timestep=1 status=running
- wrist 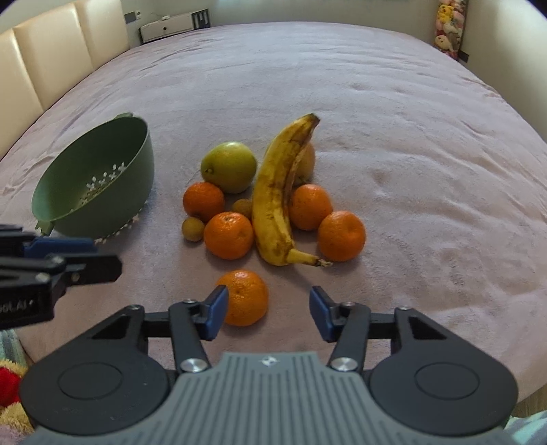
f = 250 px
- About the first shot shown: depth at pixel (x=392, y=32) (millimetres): 1042
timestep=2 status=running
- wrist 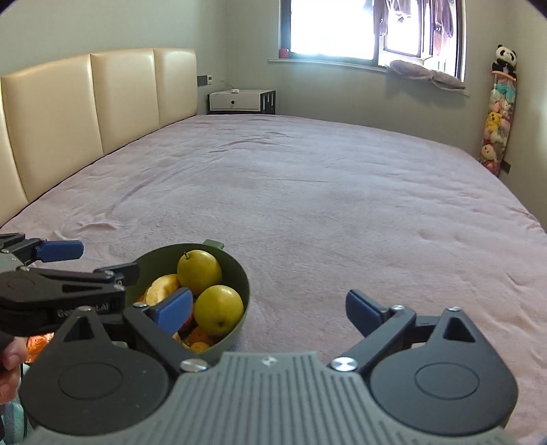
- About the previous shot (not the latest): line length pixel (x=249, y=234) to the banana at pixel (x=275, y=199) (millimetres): 43
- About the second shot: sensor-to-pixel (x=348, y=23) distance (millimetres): 1752
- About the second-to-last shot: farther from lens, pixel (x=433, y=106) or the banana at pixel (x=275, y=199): pixel (x=433, y=106)
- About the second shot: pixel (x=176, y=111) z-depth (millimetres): 1499
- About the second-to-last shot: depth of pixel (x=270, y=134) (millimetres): 375
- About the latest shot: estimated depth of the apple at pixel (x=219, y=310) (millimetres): 277
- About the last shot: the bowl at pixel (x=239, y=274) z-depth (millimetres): 348
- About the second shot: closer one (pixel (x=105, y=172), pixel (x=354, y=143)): pixel (x=105, y=172)
